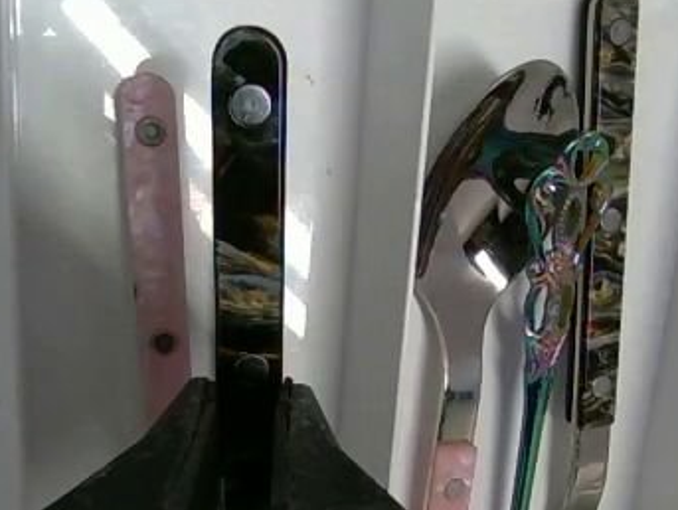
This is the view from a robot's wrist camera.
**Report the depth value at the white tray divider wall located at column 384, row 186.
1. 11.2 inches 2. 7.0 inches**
2. 7.0 inches

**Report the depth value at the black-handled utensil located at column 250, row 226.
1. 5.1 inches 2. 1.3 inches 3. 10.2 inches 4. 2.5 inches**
1. 5.1 inches

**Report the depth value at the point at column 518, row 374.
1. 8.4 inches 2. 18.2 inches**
1. 8.4 inches

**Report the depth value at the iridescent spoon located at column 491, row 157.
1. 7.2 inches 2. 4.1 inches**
1. 7.2 inches

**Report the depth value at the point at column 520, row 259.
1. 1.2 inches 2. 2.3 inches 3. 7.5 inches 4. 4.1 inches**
3. 7.5 inches

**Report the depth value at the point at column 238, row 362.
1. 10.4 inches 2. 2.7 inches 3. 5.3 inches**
3. 5.3 inches

